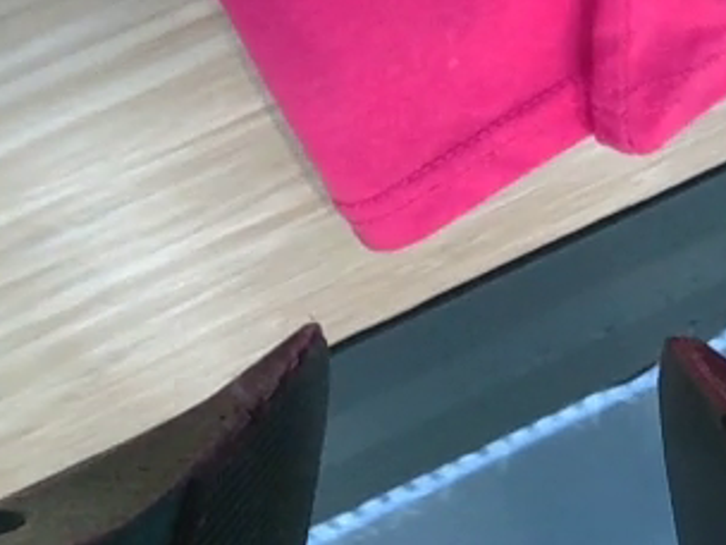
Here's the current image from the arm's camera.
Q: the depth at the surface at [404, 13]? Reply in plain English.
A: 18.7 cm, roughly.
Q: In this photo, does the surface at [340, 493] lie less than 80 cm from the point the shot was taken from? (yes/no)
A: Yes
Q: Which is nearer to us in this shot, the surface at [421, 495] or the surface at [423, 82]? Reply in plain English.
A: Pretty sure it's the surface at [423, 82].
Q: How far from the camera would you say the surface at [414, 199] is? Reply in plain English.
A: About 22.3 cm from the camera.
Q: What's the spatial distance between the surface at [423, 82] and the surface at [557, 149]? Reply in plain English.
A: Best guess: 4.6 cm.
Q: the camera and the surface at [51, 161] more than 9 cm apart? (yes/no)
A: Yes
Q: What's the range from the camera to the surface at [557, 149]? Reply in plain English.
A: Estimated at 22.8 cm.
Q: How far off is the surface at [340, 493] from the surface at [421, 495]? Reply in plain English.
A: Estimated: 4.5 cm.
